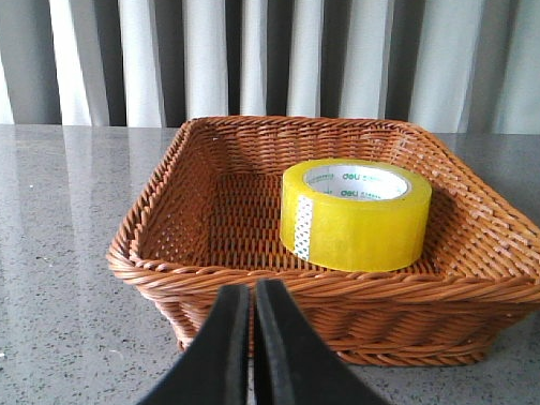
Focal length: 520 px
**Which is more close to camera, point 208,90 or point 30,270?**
point 30,270

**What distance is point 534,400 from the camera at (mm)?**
276

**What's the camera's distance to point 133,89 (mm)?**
755

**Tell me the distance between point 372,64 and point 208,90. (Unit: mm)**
241

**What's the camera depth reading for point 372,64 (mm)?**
755

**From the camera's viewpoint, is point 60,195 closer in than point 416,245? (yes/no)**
no

